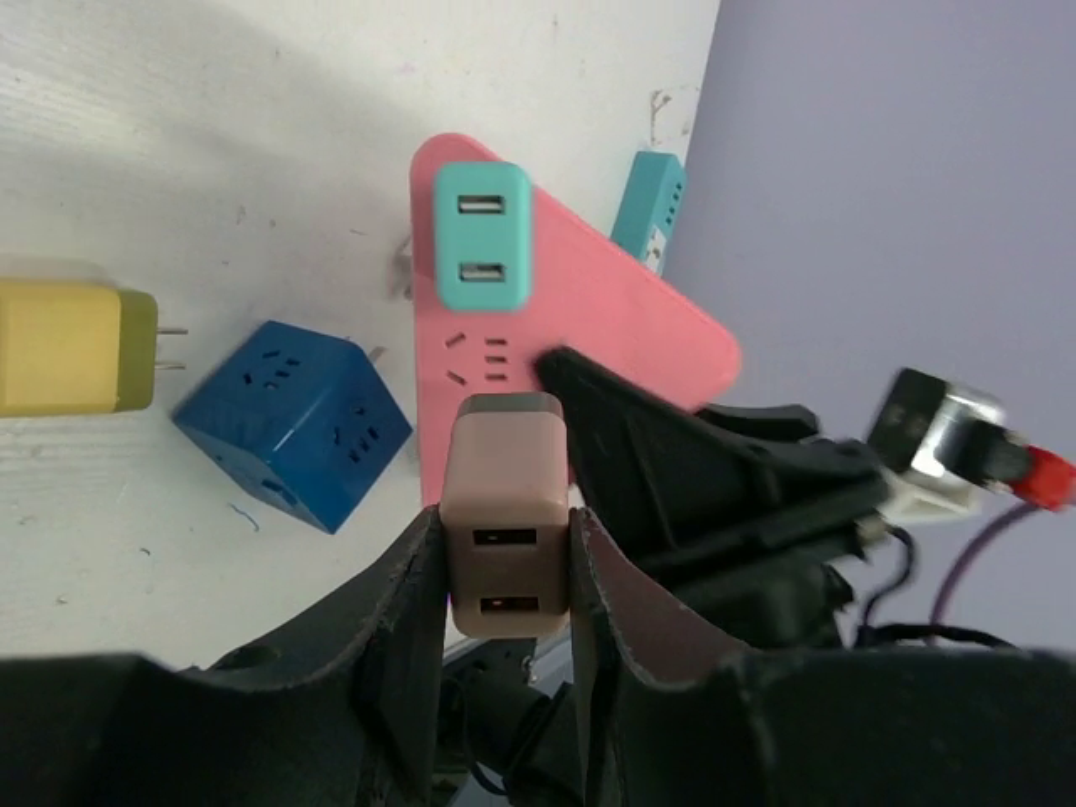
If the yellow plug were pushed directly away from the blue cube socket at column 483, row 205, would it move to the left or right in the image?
Left

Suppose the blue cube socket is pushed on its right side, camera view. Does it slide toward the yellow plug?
Yes

